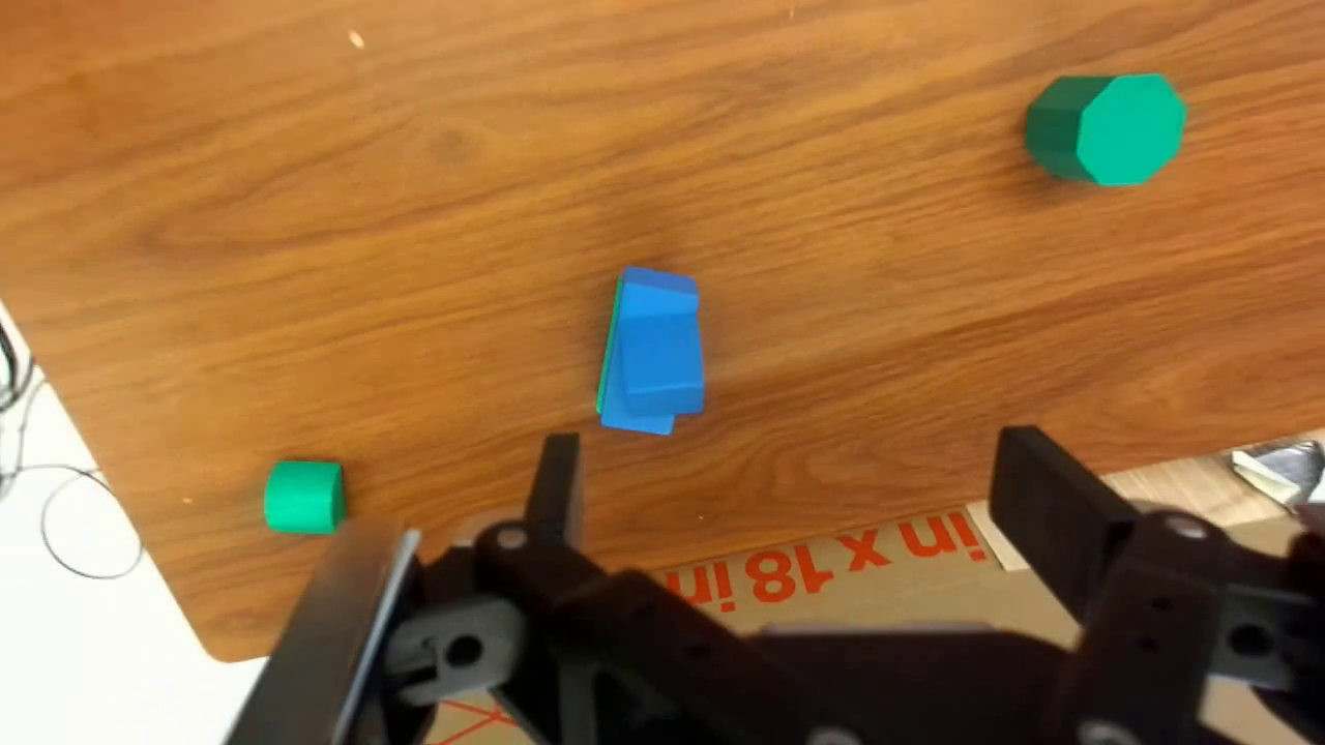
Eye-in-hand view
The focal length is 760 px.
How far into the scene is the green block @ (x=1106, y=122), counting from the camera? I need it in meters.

Depth: 0.268 meters.

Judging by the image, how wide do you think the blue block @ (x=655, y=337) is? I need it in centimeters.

roughly 3.2 centimeters

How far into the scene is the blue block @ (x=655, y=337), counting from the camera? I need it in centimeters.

Approximately 30.3 centimeters.

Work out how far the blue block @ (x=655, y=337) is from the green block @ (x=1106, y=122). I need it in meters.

Straight line: 0.179 meters.

